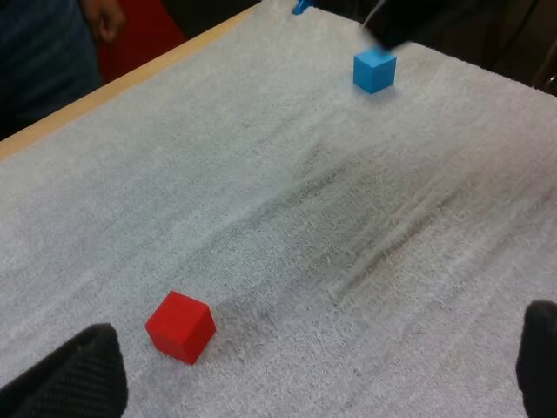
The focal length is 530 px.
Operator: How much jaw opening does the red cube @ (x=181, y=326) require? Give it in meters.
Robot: Probably around 0.05 m.
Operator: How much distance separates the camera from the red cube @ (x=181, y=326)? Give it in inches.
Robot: Estimated at 17 in.
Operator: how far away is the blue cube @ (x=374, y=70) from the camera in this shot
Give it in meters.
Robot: About 0.68 m from the camera.
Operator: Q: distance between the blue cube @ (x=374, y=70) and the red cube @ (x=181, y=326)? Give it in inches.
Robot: About 17 in apart.
